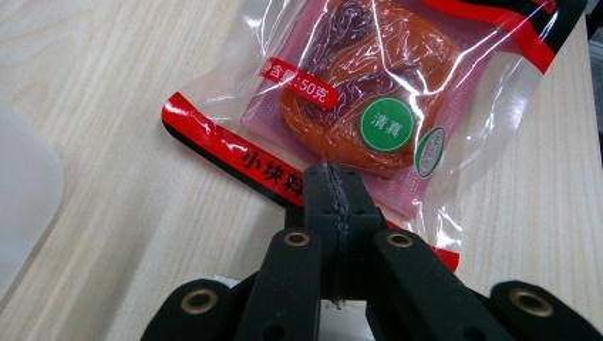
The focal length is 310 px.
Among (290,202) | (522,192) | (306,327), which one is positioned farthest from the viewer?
(522,192)

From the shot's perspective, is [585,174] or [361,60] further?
[585,174]

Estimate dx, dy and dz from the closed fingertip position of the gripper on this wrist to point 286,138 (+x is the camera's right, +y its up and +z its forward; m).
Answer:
(-0.015, 0.019, 0.001)

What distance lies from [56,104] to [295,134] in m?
0.09

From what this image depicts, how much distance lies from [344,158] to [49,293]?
10.1 centimetres

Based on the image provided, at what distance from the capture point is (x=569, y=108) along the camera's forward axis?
5.67 inches

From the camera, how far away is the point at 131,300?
0.10 meters

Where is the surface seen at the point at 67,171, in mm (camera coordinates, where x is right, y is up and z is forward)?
(-83, 0, 108)

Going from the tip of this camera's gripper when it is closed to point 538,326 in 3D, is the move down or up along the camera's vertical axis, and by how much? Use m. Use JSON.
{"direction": "down", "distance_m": 0.017}

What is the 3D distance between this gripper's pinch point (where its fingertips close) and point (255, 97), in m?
0.05

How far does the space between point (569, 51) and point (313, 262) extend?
183mm

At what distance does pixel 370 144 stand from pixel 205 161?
6.0 cm

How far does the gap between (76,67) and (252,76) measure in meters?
0.07

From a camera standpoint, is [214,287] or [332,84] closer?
[214,287]

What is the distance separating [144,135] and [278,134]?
0.165 ft

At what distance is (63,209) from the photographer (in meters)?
0.10

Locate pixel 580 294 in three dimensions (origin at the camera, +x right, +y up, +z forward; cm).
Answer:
(10.4, -4.6, 11.5)

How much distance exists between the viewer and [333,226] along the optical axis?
0.07m

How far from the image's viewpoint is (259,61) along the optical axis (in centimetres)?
13.3

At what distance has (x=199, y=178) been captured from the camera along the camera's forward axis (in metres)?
0.11

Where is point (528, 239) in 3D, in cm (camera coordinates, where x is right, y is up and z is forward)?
(8.8, -2.7, 11.9)

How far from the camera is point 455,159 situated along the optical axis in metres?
0.13

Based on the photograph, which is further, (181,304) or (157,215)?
(157,215)

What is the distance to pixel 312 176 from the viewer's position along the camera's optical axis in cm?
9.4

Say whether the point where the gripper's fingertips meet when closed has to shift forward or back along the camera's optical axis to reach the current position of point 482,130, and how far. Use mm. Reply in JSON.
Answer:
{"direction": "forward", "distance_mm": 21}

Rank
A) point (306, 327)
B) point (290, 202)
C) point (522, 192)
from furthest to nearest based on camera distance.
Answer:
point (522, 192) > point (290, 202) > point (306, 327)

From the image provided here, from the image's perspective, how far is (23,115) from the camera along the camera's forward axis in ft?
0.37
